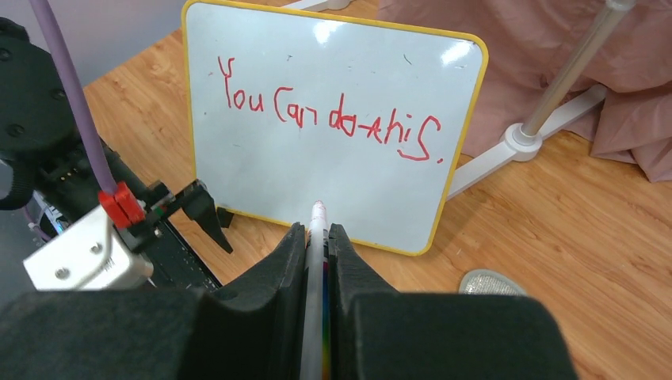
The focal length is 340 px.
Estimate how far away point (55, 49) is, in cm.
16.7
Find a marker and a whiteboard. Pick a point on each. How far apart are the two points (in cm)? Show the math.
Marker: pixel (315, 350), depth ≈ 9.0 cm
Whiteboard: pixel (332, 98), depth ≈ 39.6 cm
Offset across the image ≈ 14.7 cm
Depth offset = 39.6 - 9.0 = 30.6 cm
Total distance = √(offset across the image² + depth offset²) = √(14.7² + 30.6²) = 33.9 cm
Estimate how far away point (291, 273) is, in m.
0.091
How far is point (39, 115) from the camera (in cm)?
19.7
